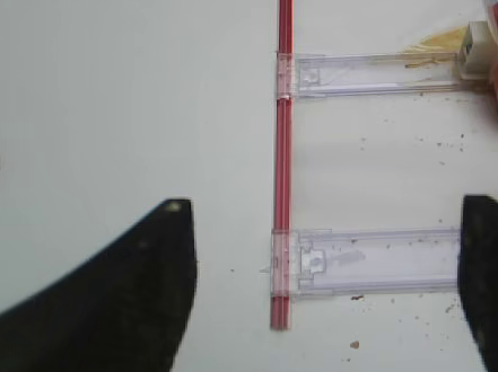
What is the projected distance from the fingertips to the red strip along the approach direction? 10.1 inches
The red strip right of the gripper? (yes/no) no
